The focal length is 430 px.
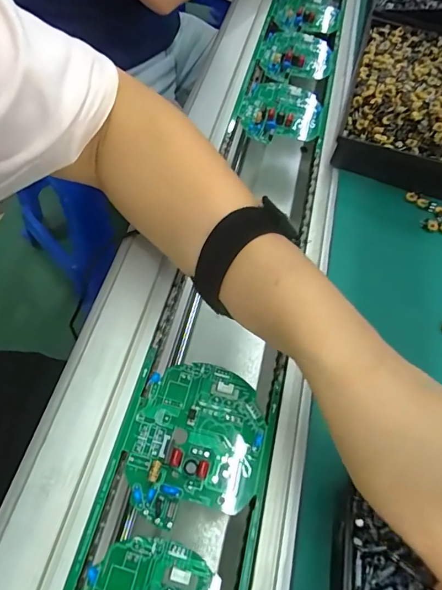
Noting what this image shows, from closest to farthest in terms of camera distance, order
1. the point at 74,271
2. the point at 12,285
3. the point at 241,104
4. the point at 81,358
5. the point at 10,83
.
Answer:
the point at 10,83 → the point at 81,358 → the point at 241,104 → the point at 74,271 → the point at 12,285

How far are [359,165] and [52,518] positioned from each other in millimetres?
346

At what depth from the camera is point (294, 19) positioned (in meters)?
0.522

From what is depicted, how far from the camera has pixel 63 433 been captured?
0.883 feet

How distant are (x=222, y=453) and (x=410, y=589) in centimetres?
11.6

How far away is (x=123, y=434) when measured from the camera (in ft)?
0.923

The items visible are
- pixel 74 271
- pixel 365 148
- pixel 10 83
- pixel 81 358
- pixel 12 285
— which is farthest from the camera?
pixel 12 285

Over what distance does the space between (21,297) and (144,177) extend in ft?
3.385

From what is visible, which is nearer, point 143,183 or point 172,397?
point 143,183

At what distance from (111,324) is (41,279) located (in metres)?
0.963

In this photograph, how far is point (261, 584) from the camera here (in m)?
0.246

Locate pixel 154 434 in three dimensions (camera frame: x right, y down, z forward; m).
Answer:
(-0.043, 0.088, 0.283)

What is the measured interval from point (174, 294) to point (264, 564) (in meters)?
0.180

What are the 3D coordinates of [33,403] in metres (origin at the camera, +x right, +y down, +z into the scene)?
(-0.210, 0.119, 0.492)

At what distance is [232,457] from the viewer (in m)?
0.279

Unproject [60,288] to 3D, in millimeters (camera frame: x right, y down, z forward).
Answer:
(-439, -20, 1179)

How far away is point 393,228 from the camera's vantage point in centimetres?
37.3

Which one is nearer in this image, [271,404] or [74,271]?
[271,404]

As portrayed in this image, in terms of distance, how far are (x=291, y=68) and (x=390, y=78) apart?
0.119m

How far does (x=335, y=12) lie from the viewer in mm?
528

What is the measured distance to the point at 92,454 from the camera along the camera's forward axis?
0.857ft

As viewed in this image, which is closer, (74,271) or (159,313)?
(159,313)

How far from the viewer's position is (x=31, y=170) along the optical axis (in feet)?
0.869
